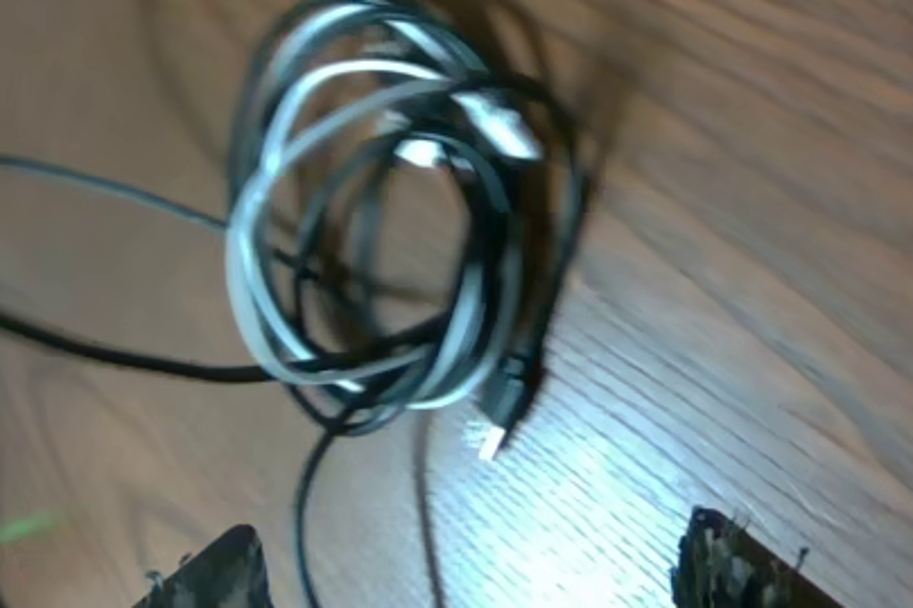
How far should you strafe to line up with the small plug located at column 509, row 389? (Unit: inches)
Around 0.6 in to the right.
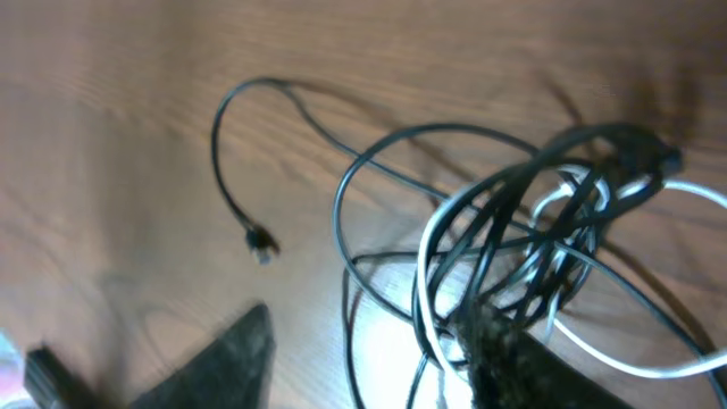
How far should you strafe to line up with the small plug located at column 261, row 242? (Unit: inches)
Around 3.5 in to the left.
